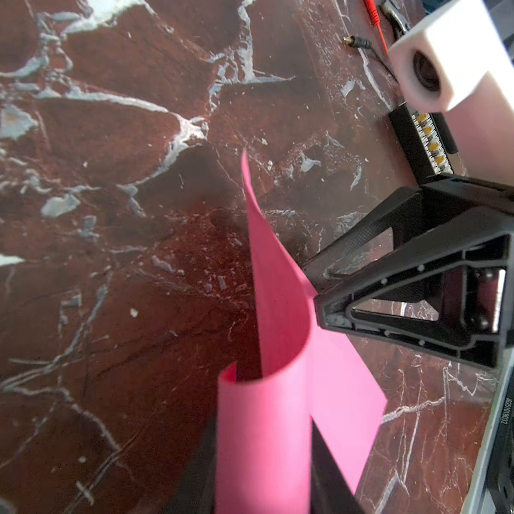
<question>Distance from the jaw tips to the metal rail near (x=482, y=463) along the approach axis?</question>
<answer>About 0.107 m.</answer>
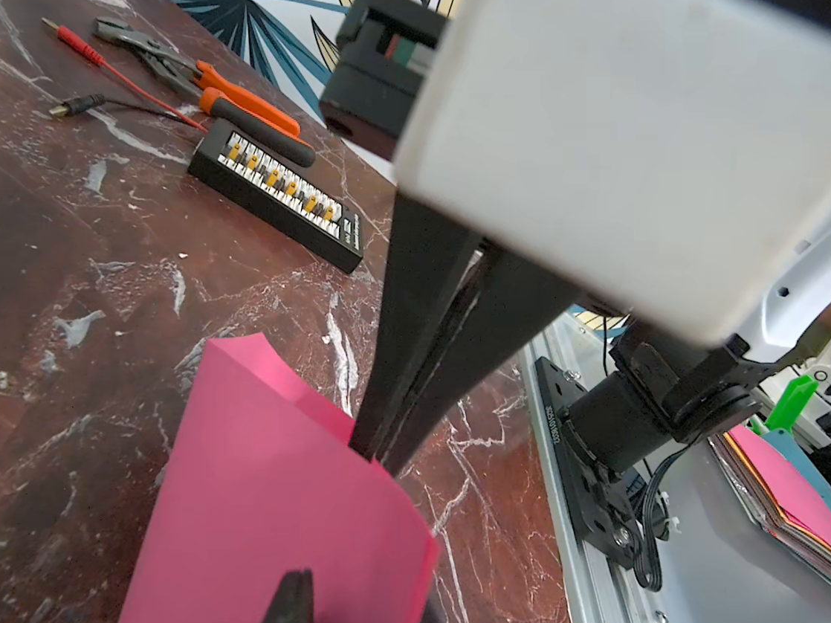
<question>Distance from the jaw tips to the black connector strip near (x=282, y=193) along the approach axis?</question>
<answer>About 0.316 m.</answer>
